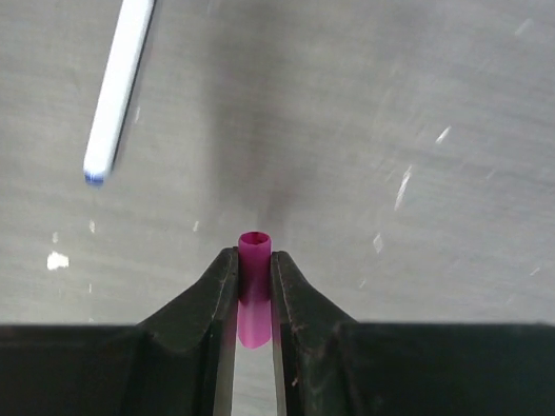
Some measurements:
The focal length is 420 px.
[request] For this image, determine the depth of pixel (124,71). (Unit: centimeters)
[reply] Approx. 14.1cm.
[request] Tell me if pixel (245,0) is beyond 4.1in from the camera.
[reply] Yes.
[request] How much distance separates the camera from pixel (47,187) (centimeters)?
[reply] Approx. 16.5cm.
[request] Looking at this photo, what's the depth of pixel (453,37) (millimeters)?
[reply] Approx. 140mm.
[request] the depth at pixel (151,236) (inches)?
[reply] Approx. 6.9in.
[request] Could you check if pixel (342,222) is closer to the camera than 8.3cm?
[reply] No.
